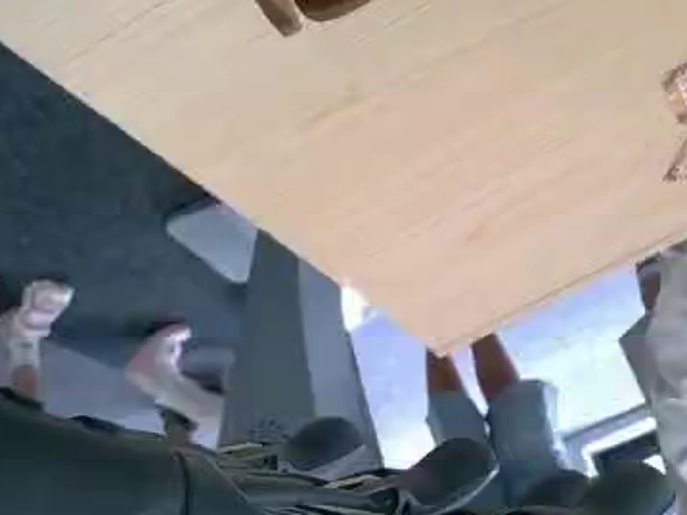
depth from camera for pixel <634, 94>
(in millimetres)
455 millimetres
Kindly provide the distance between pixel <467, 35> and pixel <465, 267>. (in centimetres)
21.5 centimetres
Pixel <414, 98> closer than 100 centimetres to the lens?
yes
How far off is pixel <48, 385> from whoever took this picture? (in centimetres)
202.3 centimetres
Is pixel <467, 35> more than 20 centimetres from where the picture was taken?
yes
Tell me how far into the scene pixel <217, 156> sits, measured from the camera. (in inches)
16.7 inches
